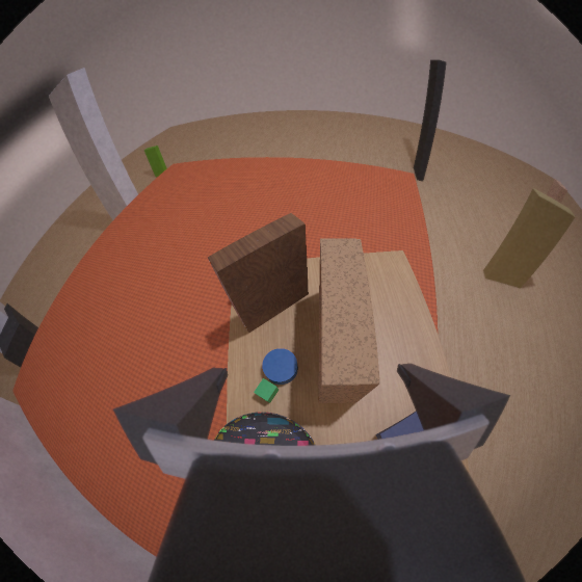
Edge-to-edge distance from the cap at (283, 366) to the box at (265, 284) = 0.056 meters
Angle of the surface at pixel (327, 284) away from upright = 89°
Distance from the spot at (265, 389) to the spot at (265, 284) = 0.146 meters
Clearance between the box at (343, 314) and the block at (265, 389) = 0.057 meters
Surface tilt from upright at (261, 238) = 89°
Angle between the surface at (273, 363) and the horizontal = 0°
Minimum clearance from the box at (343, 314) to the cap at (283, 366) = 0.031 meters
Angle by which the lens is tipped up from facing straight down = 35°
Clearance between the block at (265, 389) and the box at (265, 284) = 0.088 meters
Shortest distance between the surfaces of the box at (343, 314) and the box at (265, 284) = 0.019 meters
